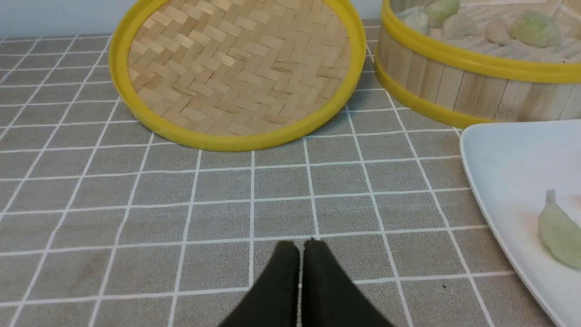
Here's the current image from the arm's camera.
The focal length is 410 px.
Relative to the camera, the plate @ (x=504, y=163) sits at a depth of 33.5 cm.
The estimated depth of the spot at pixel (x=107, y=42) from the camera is 54.9 cm.
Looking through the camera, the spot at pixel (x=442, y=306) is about 25.3 cm away.
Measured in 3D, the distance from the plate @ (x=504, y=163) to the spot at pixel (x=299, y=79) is 20.7 cm.
